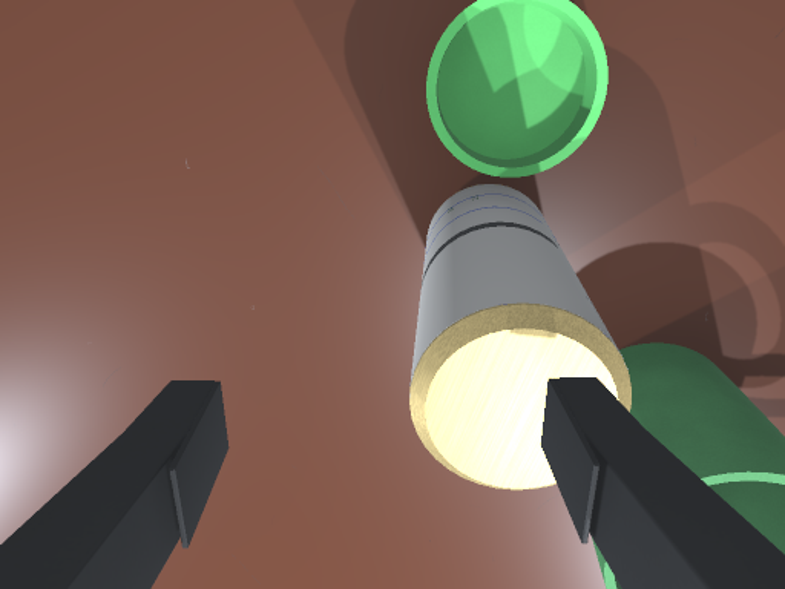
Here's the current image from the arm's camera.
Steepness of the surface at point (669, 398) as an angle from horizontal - 88 degrees
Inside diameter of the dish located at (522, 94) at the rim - 5.8 cm
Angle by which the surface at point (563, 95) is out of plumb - 90 degrees
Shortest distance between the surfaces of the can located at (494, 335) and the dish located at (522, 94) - 0.7 cm
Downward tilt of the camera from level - 66 degrees
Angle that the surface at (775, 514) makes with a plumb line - 1 degree
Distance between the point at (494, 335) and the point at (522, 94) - 13.6 cm
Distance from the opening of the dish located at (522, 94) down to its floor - 1.8 cm
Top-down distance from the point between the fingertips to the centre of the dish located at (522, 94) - 6.2 cm
